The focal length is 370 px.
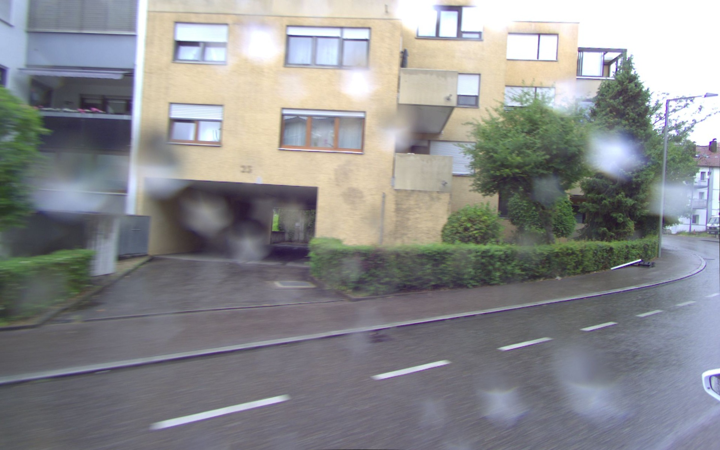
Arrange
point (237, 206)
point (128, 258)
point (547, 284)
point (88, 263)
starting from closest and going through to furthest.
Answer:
point (88, 263)
point (547, 284)
point (128, 258)
point (237, 206)

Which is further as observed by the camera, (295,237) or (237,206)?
(295,237)

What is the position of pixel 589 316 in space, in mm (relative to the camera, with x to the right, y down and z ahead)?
(7515, 2821, 12245)

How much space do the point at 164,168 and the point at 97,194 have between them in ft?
8.61

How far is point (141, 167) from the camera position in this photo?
42.5ft

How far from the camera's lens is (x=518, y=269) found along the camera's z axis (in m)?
10.0

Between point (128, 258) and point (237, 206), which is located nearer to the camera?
point (128, 258)

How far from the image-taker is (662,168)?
21.7m

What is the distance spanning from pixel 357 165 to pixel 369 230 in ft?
7.14

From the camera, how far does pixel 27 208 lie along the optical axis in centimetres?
623

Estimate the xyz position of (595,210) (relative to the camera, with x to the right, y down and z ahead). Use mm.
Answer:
(11275, -811, 17875)

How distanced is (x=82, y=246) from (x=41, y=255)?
142 cm

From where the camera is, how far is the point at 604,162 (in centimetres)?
1751

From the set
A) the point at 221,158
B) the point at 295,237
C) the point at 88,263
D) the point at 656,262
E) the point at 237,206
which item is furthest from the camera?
the point at 295,237

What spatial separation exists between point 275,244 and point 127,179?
12287mm

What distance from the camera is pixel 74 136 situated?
43.0 ft

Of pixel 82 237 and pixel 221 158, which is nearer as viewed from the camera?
pixel 82 237

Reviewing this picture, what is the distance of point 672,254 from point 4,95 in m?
26.5

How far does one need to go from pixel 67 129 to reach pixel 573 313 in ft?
59.4

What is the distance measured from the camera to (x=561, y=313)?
1131 cm

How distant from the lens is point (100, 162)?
14.9m

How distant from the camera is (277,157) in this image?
41.7 ft

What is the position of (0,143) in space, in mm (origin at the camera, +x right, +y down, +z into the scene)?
(-5563, -1246, 5675)
